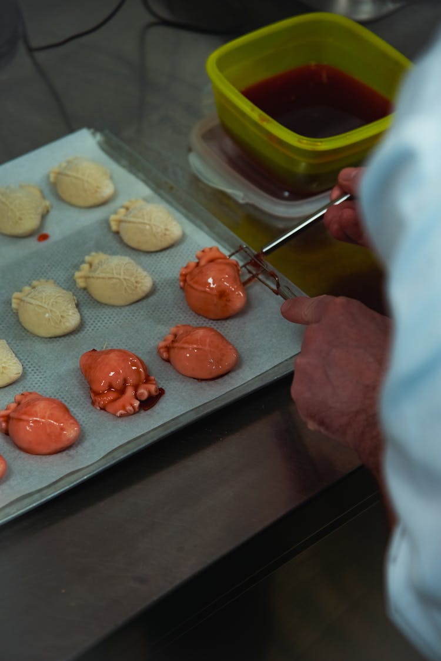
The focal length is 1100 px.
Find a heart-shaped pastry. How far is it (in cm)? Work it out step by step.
Pixel: (198, 351)
Edges: (159, 342), (237, 361)
Apparent size = √((237 − 159)² + (361 − 342)²) = 80 px
Actual size ≈ 7.2 cm
Distance = focal length × actual size ÷ apparent size = 1100 × 7.2 ÷ 80 = 99.0 cm
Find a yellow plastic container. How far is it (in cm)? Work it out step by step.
Pixel: (287, 55)
Edges: (234, 139), (383, 40)
Apparent size = √((383 − 234)² + (139 − 40)²) = 179 px
Actual size ≈ 19.3 cm
Distance = focal length × actual size ÷ apparent size = 1100 × 19.3 ÷ 179 = 118.6 cm
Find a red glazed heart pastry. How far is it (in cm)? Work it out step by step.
Pixel: (117, 380)
Edges: (81, 356), (144, 399)
Apparent size = √((144 − 81)² + (399 − 356)²) = 76 px
Actual size ≈ 6.9 cm
Distance = focal length × actual size ÷ apparent size = 1100 × 6.9 ÷ 76 = 99.9 cm
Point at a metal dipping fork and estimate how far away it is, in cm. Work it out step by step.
Pixel: (259, 259)
Edges: (244, 284), (348, 193)
Apparent size = √((348 − 244)² + (284 − 193)²) = 138 px
Actual size ≈ 13.3 cm
Distance = focal length × actual size ÷ apparent size = 1100 × 13.3 ÷ 138 = 106.0 cm
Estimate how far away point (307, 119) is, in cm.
120.4
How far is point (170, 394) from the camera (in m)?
0.980
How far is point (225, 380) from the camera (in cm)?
98.6
